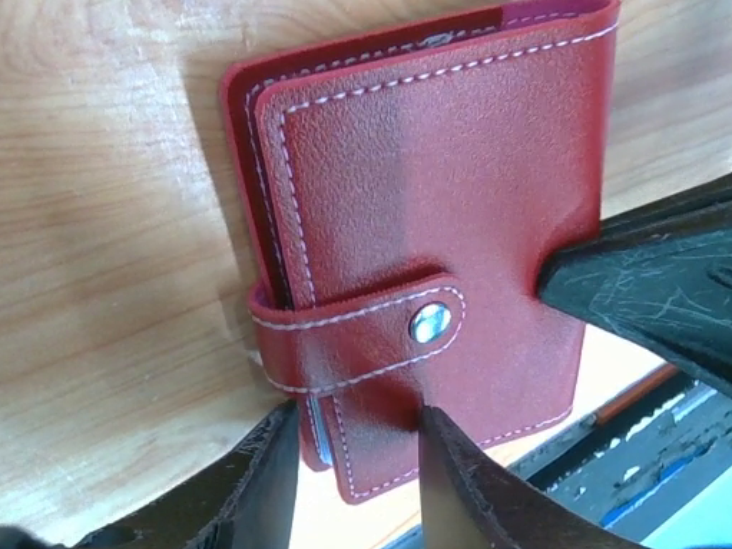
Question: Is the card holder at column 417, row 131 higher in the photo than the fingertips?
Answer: yes

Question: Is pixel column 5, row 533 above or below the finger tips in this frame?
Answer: below

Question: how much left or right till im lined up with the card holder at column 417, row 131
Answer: right by 1.1 cm

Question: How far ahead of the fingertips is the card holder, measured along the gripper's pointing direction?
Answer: 2.1 cm

